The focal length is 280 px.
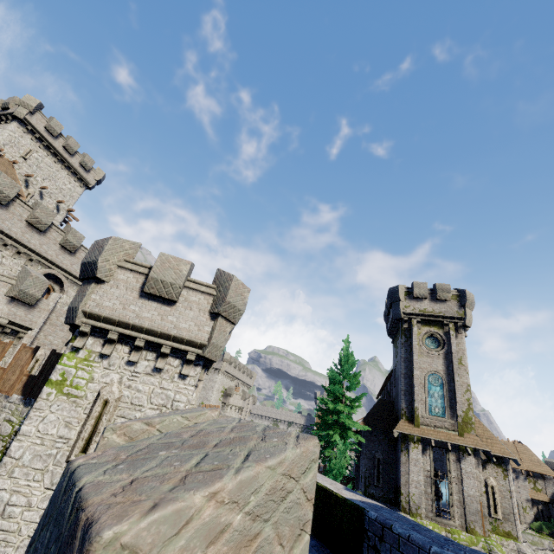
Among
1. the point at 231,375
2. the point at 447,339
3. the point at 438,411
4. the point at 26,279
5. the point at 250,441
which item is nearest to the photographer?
the point at 250,441

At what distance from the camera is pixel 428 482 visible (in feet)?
73.2

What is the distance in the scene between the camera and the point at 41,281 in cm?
1886

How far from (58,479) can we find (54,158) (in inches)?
1567

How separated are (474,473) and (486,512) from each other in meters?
2.41

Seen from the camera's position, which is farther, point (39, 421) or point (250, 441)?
point (39, 421)

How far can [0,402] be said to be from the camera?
39.6 ft

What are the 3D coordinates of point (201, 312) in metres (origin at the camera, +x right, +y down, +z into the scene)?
(-3.18, 1.51, 11.63)

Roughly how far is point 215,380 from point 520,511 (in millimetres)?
49777

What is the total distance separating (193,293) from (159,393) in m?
4.03

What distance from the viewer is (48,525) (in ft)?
5.48

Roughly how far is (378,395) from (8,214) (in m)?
46.8

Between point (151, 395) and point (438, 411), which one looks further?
point (438, 411)

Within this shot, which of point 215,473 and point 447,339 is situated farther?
point 447,339

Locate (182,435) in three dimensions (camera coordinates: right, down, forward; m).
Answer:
(-0.80, 1.34, 2.34)

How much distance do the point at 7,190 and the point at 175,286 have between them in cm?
1887

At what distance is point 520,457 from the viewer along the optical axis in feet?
123

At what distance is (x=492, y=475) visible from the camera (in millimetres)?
23859

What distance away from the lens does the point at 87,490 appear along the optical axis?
4.97 feet

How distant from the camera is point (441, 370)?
26.1 meters

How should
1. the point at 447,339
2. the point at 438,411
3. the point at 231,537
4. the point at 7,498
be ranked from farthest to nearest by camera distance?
the point at 447,339, the point at 438,411, the point at 7,498, the point at 231,537

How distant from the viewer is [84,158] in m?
37.5

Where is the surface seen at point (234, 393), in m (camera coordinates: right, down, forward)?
(-9.33, 25.36, 60.34)
